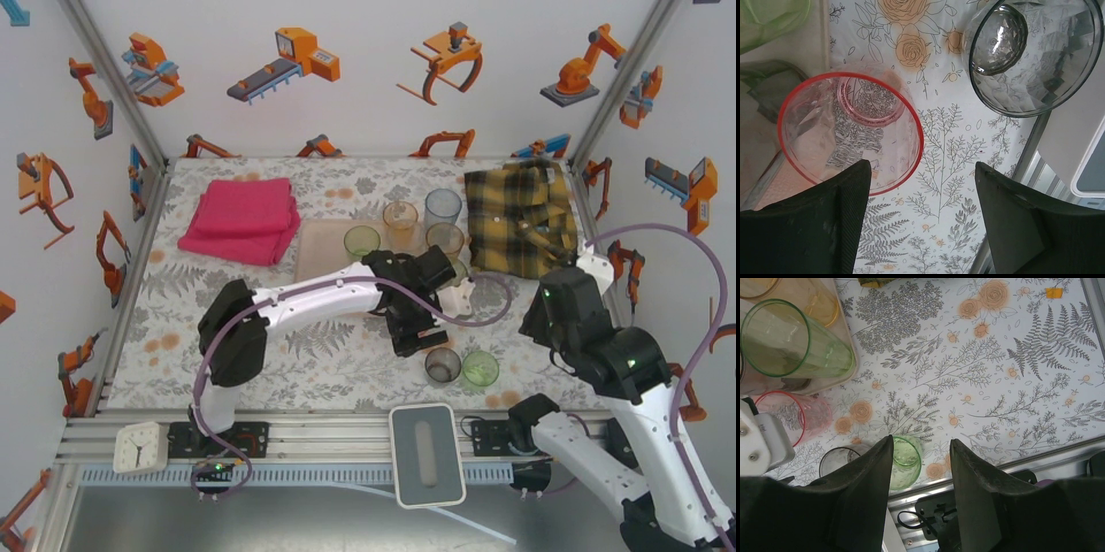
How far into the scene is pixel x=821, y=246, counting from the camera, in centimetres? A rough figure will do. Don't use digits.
eight centimetres
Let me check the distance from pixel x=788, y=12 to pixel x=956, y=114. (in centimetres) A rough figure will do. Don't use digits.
sixteen centimetres
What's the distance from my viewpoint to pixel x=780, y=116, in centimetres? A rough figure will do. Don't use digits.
twelve centimetres
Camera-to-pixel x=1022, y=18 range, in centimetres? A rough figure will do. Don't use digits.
eighteen centimetres
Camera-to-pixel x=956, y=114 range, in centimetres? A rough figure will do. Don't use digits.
twenty-two centimetres
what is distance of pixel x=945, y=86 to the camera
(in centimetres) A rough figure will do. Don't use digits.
twenty-one centimetres
